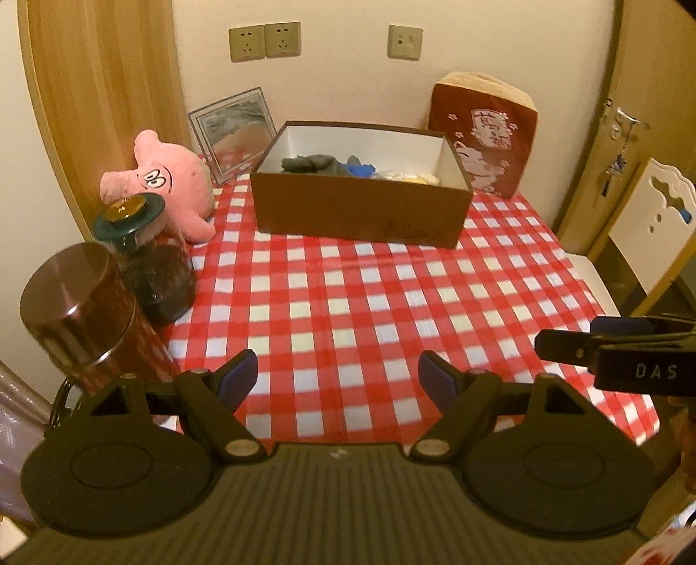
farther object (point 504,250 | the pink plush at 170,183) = point 504,250
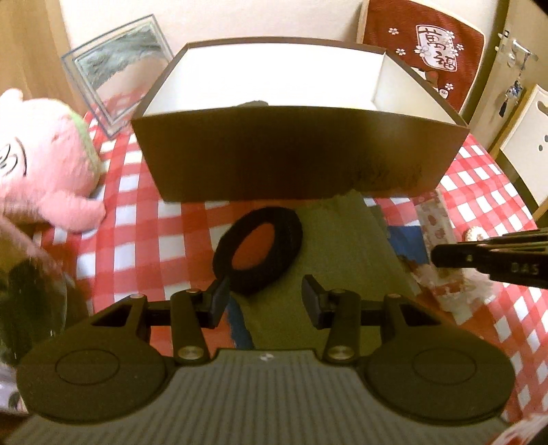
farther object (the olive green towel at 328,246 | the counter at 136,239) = counter
